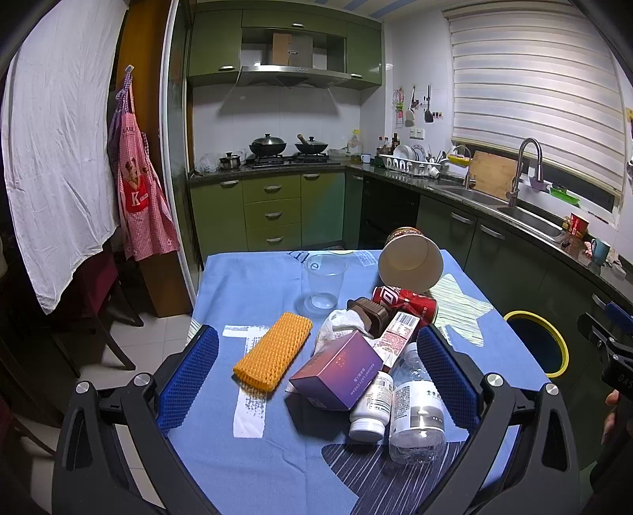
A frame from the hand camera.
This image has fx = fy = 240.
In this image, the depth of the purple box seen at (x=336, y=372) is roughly 23 centimetres.
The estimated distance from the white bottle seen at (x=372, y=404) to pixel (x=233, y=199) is 176 centimetres.
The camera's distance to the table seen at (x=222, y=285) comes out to 51 centimetres.
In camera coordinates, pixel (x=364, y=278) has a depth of 53 centimetres.
